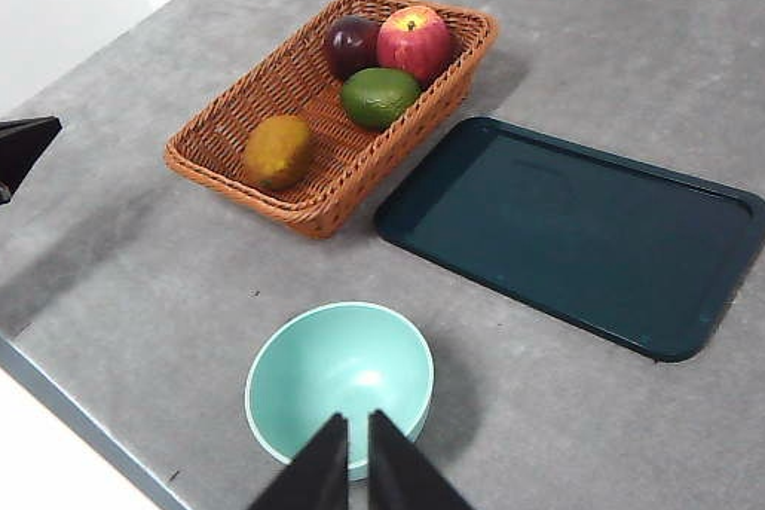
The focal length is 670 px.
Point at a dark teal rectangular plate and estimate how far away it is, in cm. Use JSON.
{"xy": [574, 231], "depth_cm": 51.3}
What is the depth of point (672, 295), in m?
0.459
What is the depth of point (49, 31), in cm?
145.8
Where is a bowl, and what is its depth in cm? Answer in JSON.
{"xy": [340, 378], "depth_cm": 46.5}
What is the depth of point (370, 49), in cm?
63.0
